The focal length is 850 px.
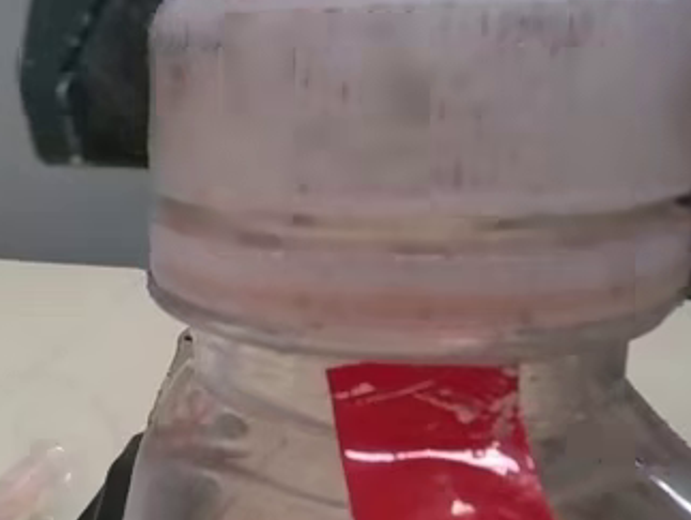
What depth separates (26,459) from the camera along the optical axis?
1.211 feet

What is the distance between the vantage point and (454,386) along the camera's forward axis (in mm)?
59

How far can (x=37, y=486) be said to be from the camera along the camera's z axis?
339mm

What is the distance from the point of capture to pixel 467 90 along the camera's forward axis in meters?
0.057

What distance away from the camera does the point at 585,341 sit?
6.1cm
